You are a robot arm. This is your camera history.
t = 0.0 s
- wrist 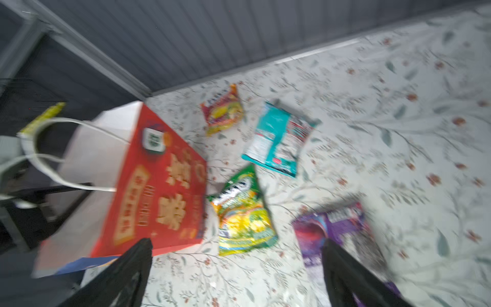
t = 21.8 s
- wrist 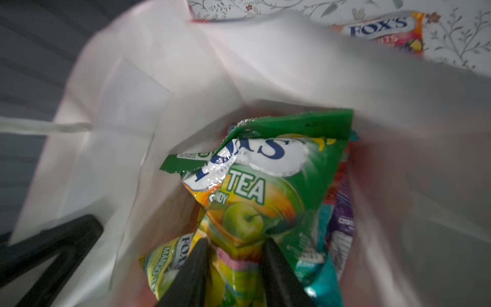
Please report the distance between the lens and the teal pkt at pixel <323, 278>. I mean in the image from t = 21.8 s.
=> 86mm
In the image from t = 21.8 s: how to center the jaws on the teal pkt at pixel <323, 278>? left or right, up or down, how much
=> right by 43mm and down by 5mm
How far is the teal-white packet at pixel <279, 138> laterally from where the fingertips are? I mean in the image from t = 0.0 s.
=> right by 92mm
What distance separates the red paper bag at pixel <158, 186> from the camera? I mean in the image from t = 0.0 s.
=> 296mm
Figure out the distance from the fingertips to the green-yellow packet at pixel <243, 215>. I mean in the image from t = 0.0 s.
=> 290mm
